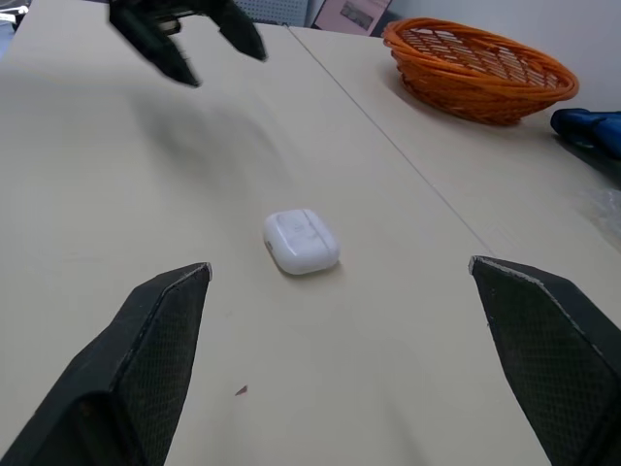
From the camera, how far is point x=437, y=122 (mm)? 488 millimeters, roughly.
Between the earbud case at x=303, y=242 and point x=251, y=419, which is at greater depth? My answer is the earbud case at x=303, y=242.
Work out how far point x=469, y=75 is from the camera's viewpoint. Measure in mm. Point x=469, y=75 sits about 443 millimeters away.
